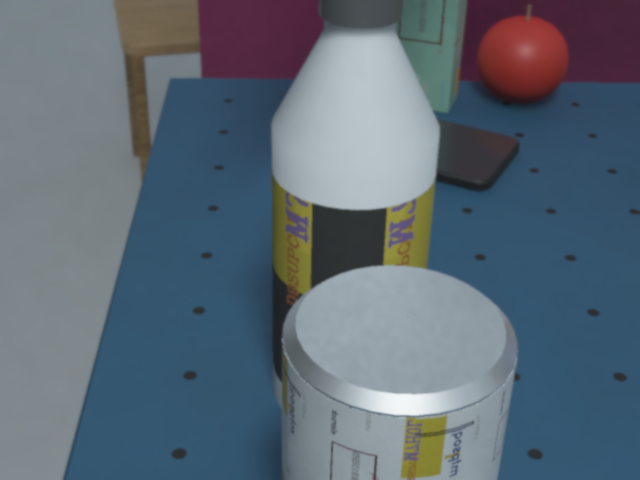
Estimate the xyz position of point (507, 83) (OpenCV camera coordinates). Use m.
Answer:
(0.129, -0.108, 0.687)

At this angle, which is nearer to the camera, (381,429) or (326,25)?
(381,429)

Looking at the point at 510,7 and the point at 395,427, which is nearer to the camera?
the point at 395,427

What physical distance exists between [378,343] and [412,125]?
0.095 metres

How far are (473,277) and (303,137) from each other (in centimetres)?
19.7

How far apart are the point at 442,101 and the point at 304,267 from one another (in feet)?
1.110

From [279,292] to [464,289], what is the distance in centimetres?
10.2

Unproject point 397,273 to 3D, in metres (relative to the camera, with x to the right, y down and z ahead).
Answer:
(0.026, 0.011, 0.337)

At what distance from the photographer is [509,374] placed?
300 millimetres

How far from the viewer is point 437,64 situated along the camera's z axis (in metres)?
0.682

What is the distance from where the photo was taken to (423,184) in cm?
37.5

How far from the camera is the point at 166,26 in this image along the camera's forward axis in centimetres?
212.8

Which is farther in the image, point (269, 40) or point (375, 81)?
point (269, 40)

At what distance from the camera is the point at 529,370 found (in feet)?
1.528

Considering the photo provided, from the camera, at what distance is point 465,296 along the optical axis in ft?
1.070

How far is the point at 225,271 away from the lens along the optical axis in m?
0.529

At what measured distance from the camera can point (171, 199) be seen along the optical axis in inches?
23.27
